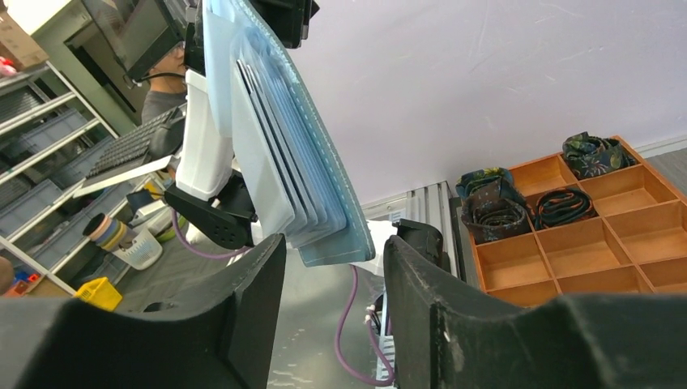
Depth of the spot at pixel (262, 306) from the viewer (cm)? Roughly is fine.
11 centimeters
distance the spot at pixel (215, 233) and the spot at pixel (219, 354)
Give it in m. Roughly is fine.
0.43 meters
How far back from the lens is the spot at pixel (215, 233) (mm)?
472 millimeters
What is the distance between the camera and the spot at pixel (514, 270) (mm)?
513 millimeters
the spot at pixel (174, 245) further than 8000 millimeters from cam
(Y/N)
N
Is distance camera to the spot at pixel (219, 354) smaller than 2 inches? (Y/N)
N
